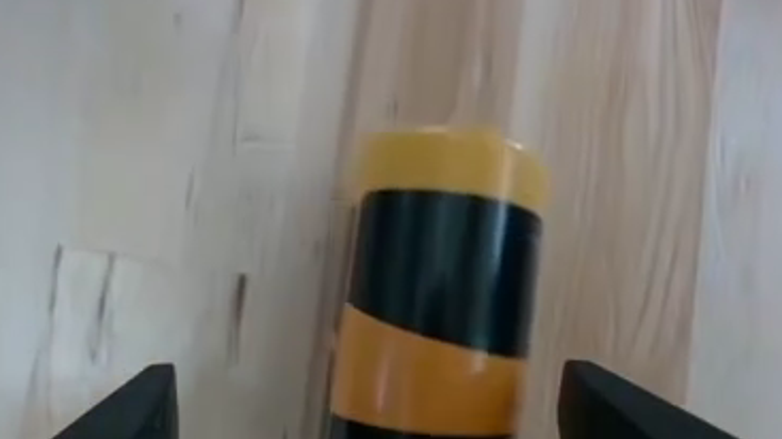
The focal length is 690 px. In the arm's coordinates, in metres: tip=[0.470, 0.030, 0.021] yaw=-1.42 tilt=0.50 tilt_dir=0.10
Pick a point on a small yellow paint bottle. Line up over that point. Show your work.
Small yellow paint bottle: at (435, 405)
Spot straight below the gripper: (364, 404)
Gap right in the image ~ 0.009 m
Gap up in the image ~ 0.001 m
Image right, in the arm's axes = (cos(yaw), sin(yaw)) = (cos(-1.42), sin(-1.42)) = (0.150, -0.989)
Image up, in the arm's axes = (-sin(yaw), cos(yaw)) = (0.989, 0.150)
Move = gap right * image right + gap up * image up = 0.009 * (0.150, -0.989) + 0.001 * (0.989, 0.150) = (0.002, -0.009) m
New position = tip + move = (0.470, 0.030) + (0.002, -0.009) = (0.472, 0.021) m
Length of the move = sqrt(0.002**2 + (-0.009)**2) = 0.009 m
Lined up before moving (within 0.02 m)? 0.009 < 0.02, so yes
